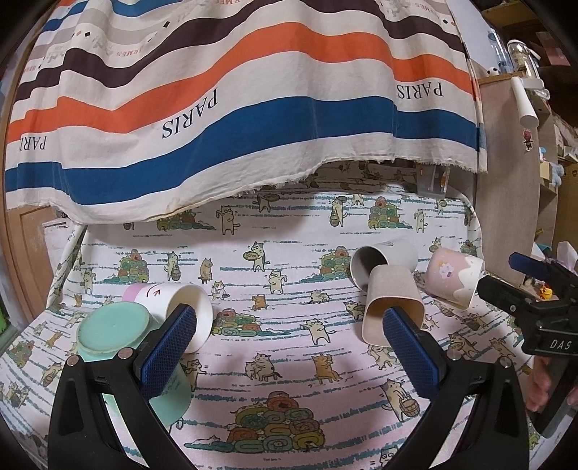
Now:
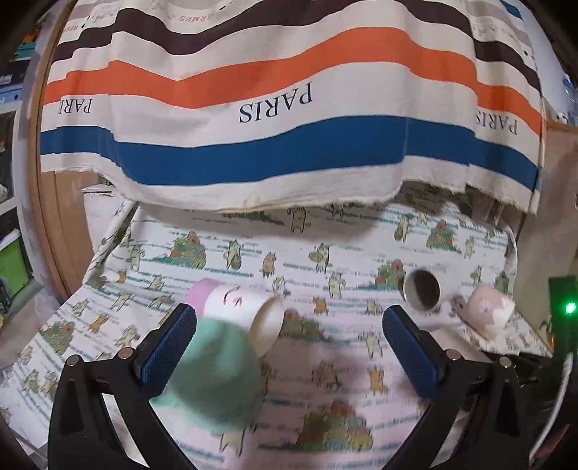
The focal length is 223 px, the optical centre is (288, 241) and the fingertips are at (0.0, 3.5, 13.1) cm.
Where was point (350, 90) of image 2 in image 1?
[248, 84]
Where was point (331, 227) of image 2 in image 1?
[261, 224]
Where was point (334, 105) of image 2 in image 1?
[235, 101]
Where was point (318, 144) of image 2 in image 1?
[222, 138]
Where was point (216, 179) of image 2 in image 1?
[145, 191]
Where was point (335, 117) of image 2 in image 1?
[235, 110]
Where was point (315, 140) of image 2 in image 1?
[220, 135]
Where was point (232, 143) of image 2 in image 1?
[157, 157]
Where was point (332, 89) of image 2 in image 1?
[234, 88]
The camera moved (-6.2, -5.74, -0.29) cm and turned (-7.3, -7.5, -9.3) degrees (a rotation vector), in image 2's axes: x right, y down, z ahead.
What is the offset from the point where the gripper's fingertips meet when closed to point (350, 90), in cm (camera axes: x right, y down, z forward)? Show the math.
In image 1: (248, 84)
Lens distortion: too large to triangulate
Depth by eye ≈ 21.4 cm
Right of the camera ≈ 7.5 cm
Down from the camera ≈ -18.2 cm
Offset = (right, down, depth) - fingertips = (7.5, -18.2, 21.4) - (0.0, 3.5, 13.1) = (7.5, -21.7, 8.3) cm
Would the fingertips close on that exact spot? no
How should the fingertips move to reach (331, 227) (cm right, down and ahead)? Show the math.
In image 1: (261, 224)
Lens distortion: small
Corrected for the turn = (261, 224) rotated by (7.3, 7.5, 9.3) degrees = (295, 193)
Parallax in x = 295 - 331 = -36 px
Pixels from centre = 295 - 288 = 7 px
Depth = (focal length × move right - pixels from centre × move ahead) / parallax = (223 × (-6.2) - 7 × (-0.29)) / (-36) = (-1382.6 - (-2.03)) / (-36) = -1380.57 / (-36) = 38.3 cm
Right of the camera ≈ 7.6 cm
Down from the camera ≈ -2.4 cm
Offset = (right, down, depth) - fingertips = (7.6, -2.4, 38.3) - (0.0, 3.5, 13.1) = (7.6, -5.9, 25.2) cm
Would the fingertips close on that exact spot? no
